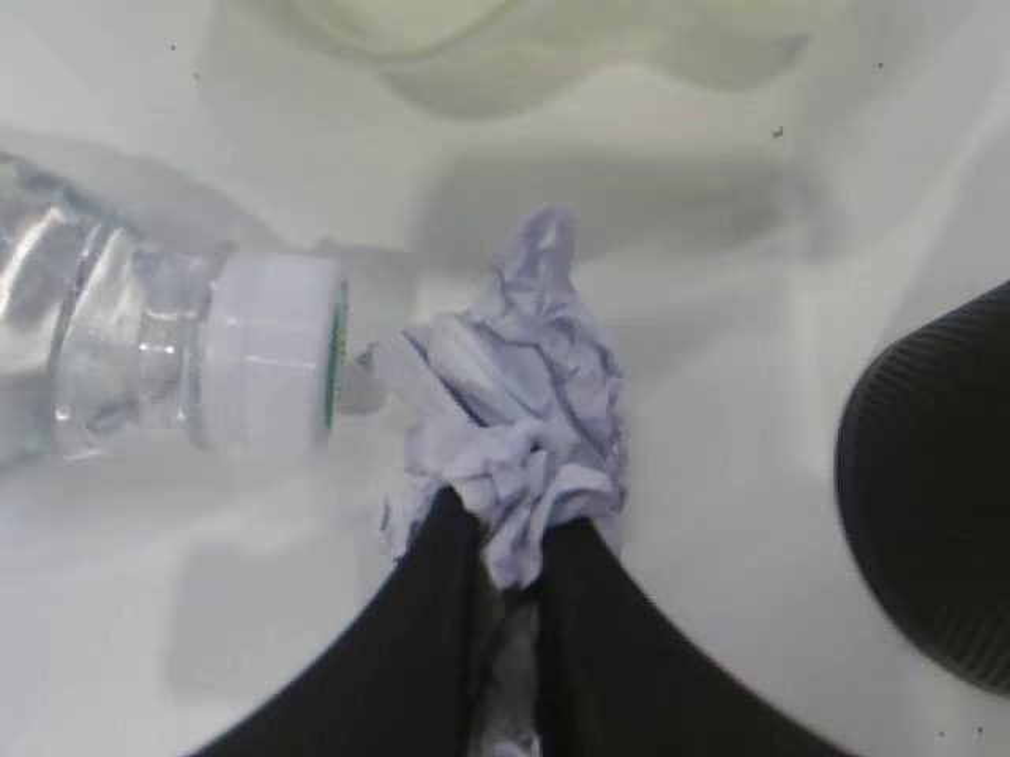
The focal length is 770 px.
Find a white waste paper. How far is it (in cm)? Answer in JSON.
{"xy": [513, 379], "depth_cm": 11.7}
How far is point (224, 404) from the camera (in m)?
0.116
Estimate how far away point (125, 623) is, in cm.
13.9
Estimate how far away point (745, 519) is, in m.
0.157
